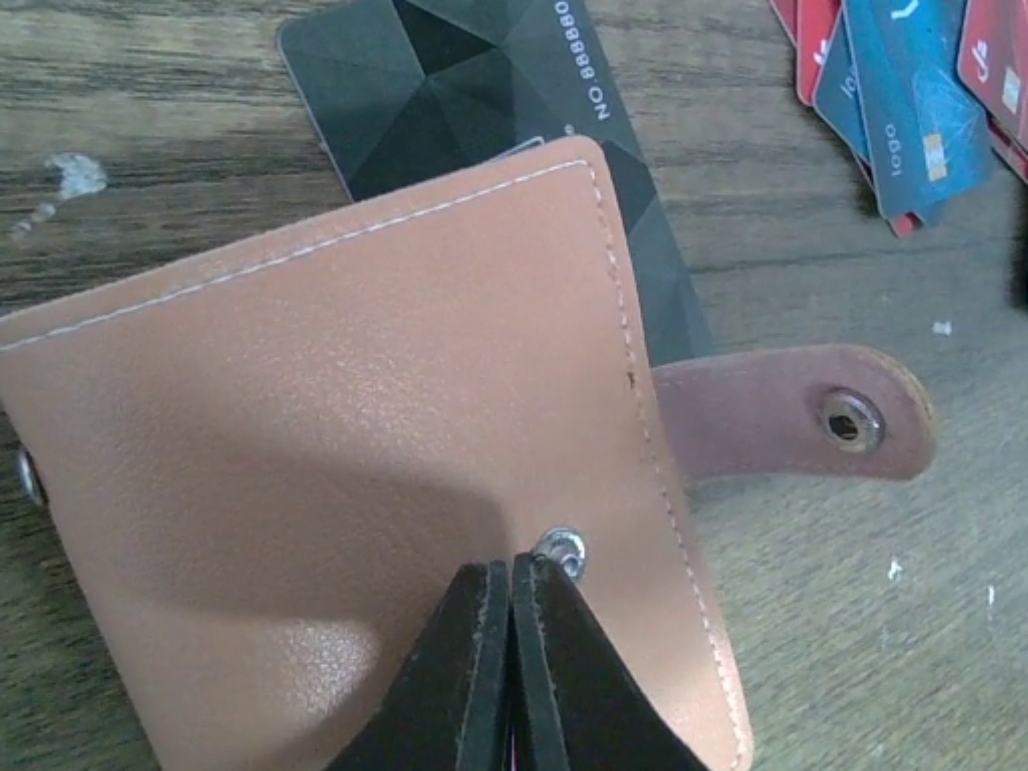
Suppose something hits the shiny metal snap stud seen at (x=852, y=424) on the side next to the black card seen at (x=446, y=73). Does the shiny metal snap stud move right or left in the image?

right

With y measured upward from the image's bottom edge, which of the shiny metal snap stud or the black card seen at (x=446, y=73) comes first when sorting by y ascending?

the shiny metal snap stud

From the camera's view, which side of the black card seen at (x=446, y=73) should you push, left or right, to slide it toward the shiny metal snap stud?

left

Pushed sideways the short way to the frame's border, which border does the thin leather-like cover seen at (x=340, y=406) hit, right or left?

left

